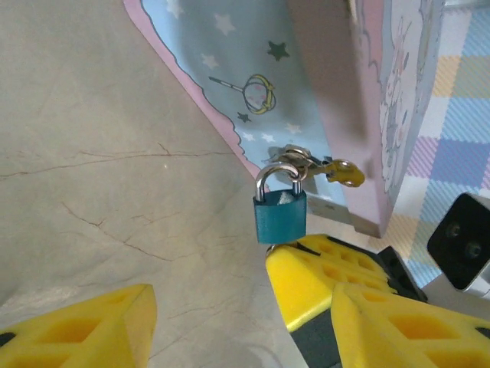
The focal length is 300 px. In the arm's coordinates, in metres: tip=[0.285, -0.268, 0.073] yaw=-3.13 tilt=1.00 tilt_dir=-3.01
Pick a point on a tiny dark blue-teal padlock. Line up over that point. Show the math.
Tiny dark blue-teal padlock: pixel (279, 208)
Going straight down, the gripper lands at: (128, 248)
Error right in the picture ≈ 0.051 m
Error up in the picture ≈ 0.007 m
Picture right, in the arm's axes = (cos(yaw), sin(yaw)) = (cos(-3.13), sin(-3.13)) = (-1.000, -0.012)
Picture up, in the arm's axes = (-sin(yaw), cos(yaw)) = (0.012, -1.000)
Move = error right × picture right + error up × picture up = 0.051 × (-1.000, -0.012) + 0.007 × (0.012, -1.000) = (-0.051, -0.008) m
Goal = tip + move = (0.285, -0.268) + (-0.051, -0.008) = (0.234, -0.276) m
Length of the move = √((-0.051)² + (-0.008)²) = 0.052 m
Lined up to begin with (within 0.02 m)? 0.052 ≥ 0.02, so no
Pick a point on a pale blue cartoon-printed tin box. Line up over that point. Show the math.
Pale blue cartoon-printed tin box: pixel (331, 78)
Going straight down, the gripper lands at: (128, 248)
Error right in the picture ≈ 0.023 m
Error up in the picture ≈ 0.064 m
Picture right, in the arm's axes = (cos(yaw), sin(yaw)) = (cos(-3.13), sin(-3.13)) = (-1.000, -0.012)
Picture up, in the arm's axes = (-sin(yaw), cos(yaw)) = (0.012, -1.000)
Move = error right × picture right + error up × picture up = 0.023 × (-1.000, -0.012) + 0.064 × (0.012, -1.000) = (-0.022, -0.064) m
Goal = tip + move = (0.285, -0.268) + (-0.022, -0.064) = (0.263, -0.332) m
Length of the move = √((-0.022)² + (-0.064)²) = 0.068 m
Lined up to begin with (within 0.02 m)? 0.068 ≥ 0.02, so no
